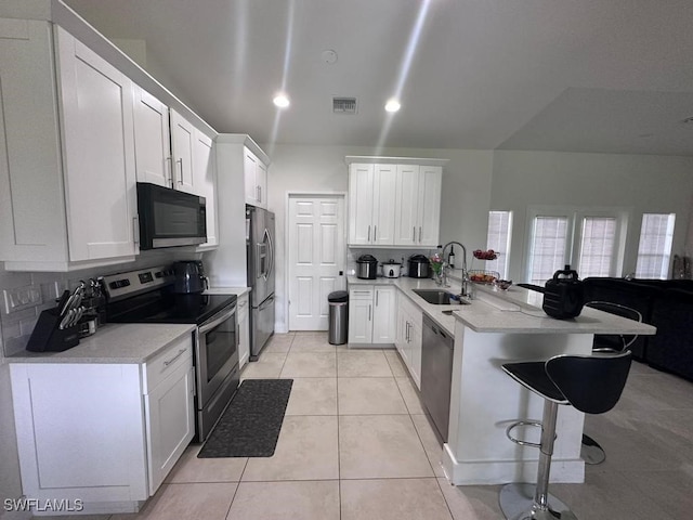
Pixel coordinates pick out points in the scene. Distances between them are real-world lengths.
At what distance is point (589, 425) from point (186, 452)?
3195mm

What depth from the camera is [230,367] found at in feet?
8.38

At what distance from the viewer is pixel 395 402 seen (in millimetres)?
2627

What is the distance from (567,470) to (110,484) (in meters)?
2.66

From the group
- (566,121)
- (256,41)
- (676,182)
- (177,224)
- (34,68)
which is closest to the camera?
(34,68)

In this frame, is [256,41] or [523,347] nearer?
[523,347]

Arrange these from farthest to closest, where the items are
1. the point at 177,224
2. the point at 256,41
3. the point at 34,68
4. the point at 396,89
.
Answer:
the point at 396,89, the point at 256,41, the point at 177,224, the point at 34,68

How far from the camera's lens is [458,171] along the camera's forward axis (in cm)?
437

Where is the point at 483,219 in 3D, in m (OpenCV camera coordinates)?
(2.13, -0.63, 4.43)

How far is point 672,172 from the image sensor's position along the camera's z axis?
15.8 feet

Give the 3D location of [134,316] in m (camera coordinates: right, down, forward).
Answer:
(-1.49, 0.40, 2.00)

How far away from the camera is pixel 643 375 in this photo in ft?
10.5

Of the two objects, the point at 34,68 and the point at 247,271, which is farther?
the point at 247,271

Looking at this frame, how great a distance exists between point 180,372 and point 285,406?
107cm

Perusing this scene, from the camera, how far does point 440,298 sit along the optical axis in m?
3.29

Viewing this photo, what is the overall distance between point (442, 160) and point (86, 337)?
12.8ft

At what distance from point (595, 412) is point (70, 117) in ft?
9.20

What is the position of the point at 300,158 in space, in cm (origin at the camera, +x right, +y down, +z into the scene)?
(-68, -150, 420)

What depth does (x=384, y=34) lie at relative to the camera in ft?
8.20

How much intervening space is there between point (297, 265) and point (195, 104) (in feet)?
7.88

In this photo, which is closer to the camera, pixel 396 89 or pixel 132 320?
pixel 132 320

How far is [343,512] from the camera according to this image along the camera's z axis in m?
1.58

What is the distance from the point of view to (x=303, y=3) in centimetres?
227
